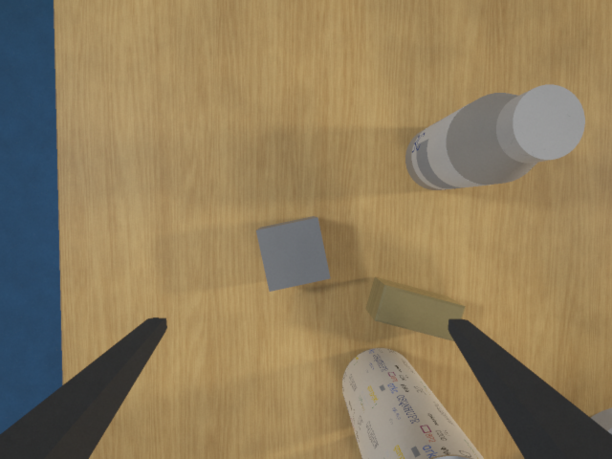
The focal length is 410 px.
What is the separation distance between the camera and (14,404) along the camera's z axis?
109.7 centimetres

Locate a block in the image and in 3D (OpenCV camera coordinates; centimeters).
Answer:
(412, 308), at (6.8, 5.0, 25.9)

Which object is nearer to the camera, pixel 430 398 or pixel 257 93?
pixel 430 398

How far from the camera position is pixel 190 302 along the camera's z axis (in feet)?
0.935

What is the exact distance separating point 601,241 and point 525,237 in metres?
0.057

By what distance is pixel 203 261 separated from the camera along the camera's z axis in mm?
284

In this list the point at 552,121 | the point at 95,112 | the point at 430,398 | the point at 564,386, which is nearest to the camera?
the point at 552,121

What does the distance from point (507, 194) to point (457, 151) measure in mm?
115

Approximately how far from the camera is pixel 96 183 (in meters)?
0.277

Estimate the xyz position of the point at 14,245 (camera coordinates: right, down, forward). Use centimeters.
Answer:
(-77.2, 4.2, 107.4)

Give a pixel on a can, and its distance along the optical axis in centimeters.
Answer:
(399, 411), 20.2 centimeters

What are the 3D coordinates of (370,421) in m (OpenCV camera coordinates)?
(0.034, 0.100, 0.211)

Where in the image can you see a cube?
(293, 253)

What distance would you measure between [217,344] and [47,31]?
114.0cm

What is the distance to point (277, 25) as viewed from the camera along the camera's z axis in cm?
27.7

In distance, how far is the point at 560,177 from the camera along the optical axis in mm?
292

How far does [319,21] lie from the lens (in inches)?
10.95

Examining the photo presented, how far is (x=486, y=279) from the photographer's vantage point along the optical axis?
0.963ft

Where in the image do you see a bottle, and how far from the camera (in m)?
(496, 139), 0.178 m

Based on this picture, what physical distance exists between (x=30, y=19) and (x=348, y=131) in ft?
3.814
